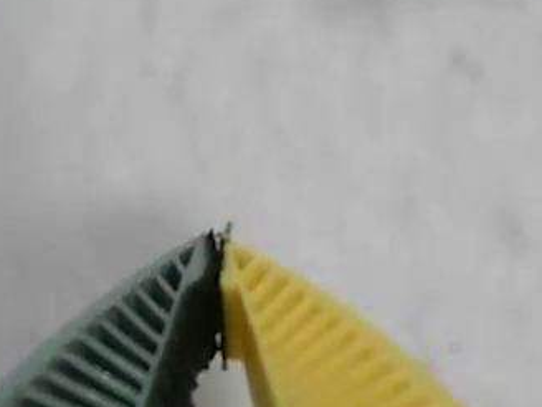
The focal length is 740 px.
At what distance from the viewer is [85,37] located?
6.68 inches

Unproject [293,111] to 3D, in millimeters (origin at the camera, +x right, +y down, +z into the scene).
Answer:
(5, -20, 161)

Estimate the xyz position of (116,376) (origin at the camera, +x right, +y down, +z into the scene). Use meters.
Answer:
(-0.021, 0.023, 0.103)

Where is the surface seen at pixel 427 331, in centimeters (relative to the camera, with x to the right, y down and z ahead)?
(3.1, 2.5, 15.2)

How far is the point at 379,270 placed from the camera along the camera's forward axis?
6.10 inches

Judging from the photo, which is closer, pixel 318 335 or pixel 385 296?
pixel 318 335

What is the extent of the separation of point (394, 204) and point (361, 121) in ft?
0.06

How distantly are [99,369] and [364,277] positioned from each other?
66mm

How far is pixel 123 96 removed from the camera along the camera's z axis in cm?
16.7

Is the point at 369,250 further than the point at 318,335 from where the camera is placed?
Yes

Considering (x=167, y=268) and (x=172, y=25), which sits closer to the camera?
(x=167, y=268)

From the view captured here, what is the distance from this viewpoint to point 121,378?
0.336 ft

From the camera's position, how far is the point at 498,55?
0.506 ft

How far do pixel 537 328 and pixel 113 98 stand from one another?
0.10 metres

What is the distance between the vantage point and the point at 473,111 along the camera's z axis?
0.506 ft

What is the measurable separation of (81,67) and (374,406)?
0.11m

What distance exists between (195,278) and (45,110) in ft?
0.23

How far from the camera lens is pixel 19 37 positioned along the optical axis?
172 millimetres

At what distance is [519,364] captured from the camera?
14.9 centimetres

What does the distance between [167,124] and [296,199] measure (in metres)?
0.03

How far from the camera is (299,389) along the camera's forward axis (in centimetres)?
10.2
